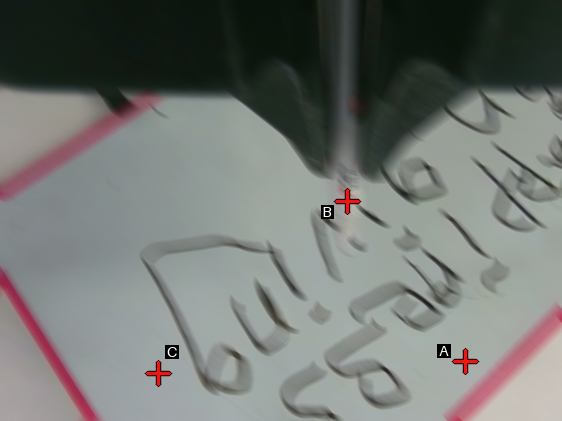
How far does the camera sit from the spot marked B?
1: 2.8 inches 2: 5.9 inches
2
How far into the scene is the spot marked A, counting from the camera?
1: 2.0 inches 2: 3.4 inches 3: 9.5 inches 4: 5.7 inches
3
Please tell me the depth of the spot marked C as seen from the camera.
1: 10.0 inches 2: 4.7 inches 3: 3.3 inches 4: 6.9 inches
1
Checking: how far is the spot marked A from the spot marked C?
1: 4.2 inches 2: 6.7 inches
2
